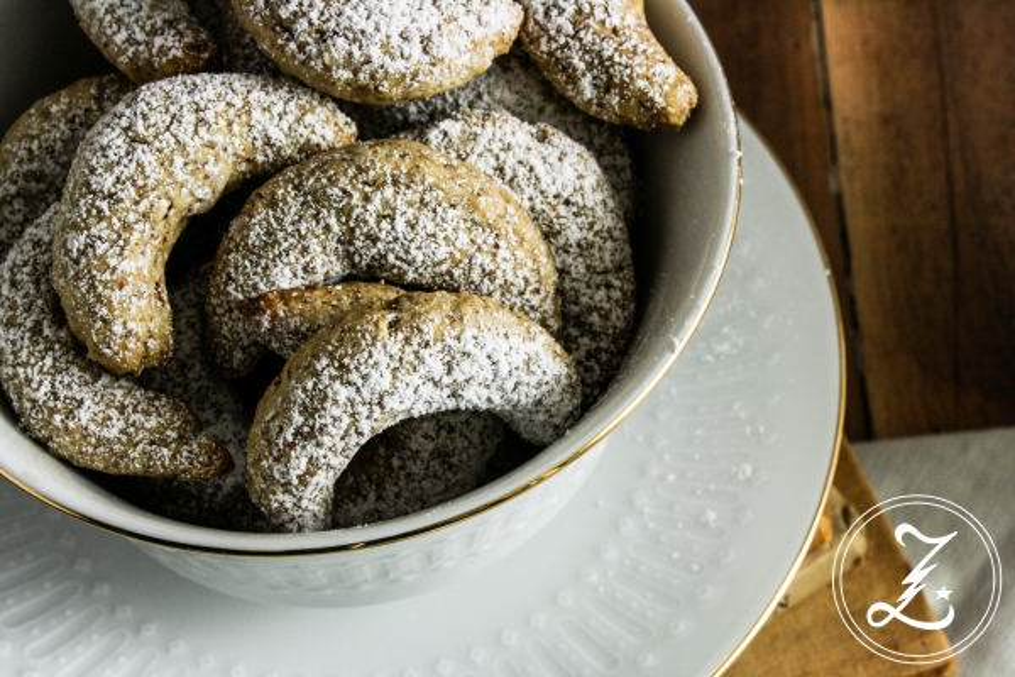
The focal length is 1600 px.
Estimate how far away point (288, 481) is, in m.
0.26
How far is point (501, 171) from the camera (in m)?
0.28
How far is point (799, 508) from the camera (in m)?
0.32
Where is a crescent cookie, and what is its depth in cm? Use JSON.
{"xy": [378, 237], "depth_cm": 27.0}
